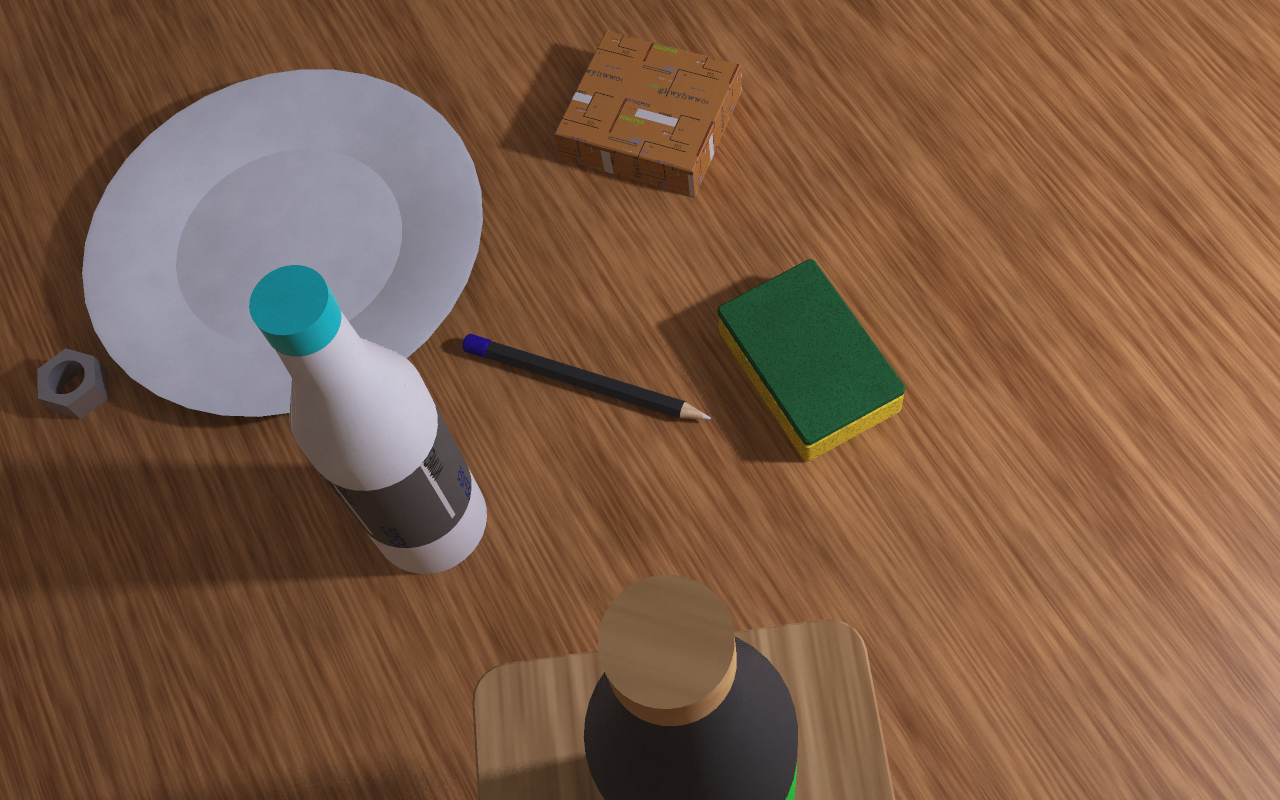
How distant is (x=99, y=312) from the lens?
77.1 centimetres

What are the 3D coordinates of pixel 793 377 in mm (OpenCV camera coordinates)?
(79, -12, 702)

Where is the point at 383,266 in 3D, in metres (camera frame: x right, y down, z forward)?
(-0.146, -0.076, 0.782)

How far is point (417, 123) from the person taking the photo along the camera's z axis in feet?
2.660

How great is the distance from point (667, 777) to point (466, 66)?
59.2 centimetres

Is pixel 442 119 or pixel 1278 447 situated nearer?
pixel 1278 447

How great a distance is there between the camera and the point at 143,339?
76.5cm

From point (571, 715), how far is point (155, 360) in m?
0.363

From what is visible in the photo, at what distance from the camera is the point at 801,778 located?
20.04 inches

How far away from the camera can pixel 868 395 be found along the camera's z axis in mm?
694

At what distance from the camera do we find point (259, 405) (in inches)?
29.00

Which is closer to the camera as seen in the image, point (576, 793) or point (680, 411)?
point (576, 793)

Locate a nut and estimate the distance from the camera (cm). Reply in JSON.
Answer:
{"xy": [63, 373], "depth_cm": 76.6}

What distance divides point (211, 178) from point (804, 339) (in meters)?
0.371

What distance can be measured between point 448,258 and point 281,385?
0.379ft

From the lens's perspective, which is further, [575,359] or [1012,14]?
[1012,14]

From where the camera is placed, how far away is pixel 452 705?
673 mm

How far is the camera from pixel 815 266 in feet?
2.393

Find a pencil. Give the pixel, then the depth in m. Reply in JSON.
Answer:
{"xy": [581, 378], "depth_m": 0.733}
